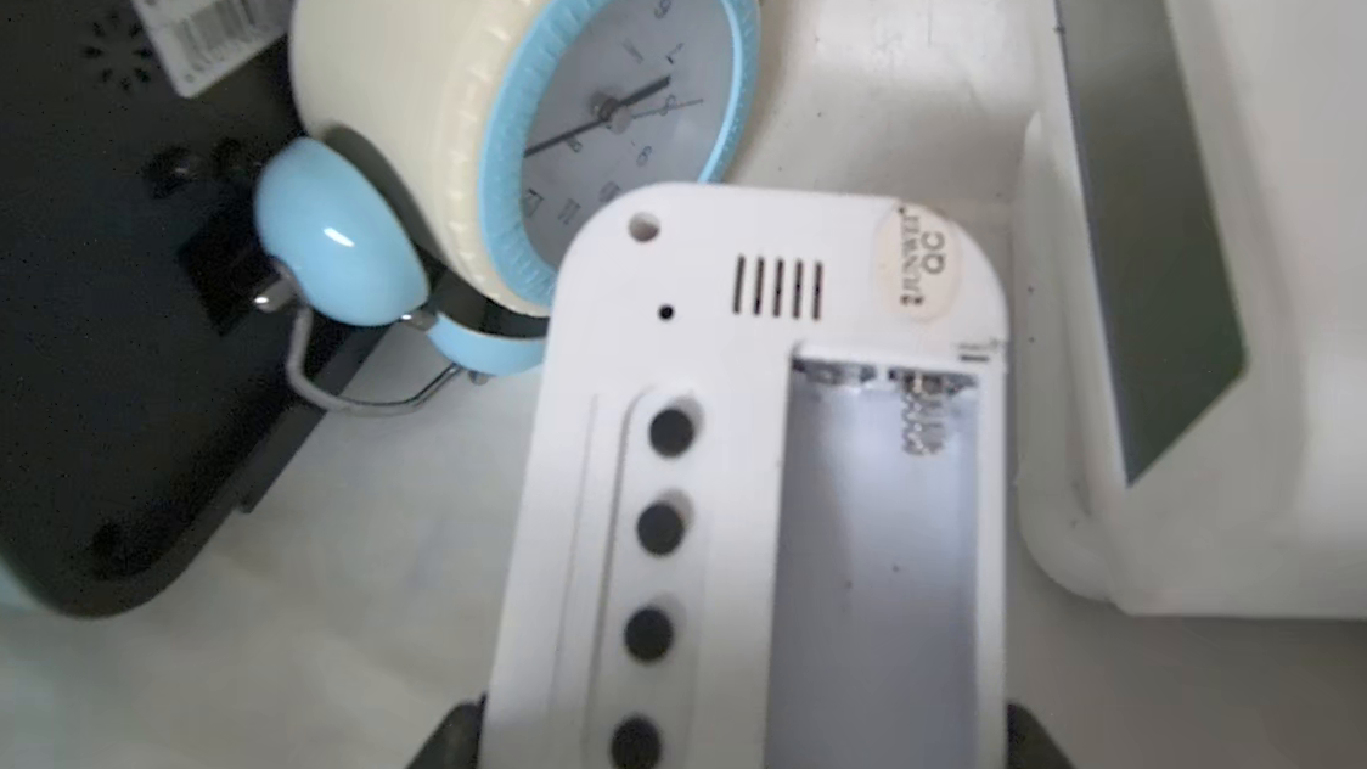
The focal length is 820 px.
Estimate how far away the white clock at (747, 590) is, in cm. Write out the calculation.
Real span ≈ 5.3 cm
Opposite edges: (505, 590), (1005, 590)
Span in pixels = 1005 − 505 = 500 px
Depth = focal length × real span ÷ span in pixels = 820 × 5.3 ÷ 500 = 8.7 cm
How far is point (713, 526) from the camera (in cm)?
8.8
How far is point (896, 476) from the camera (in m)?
0.096
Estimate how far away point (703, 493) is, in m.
0.090
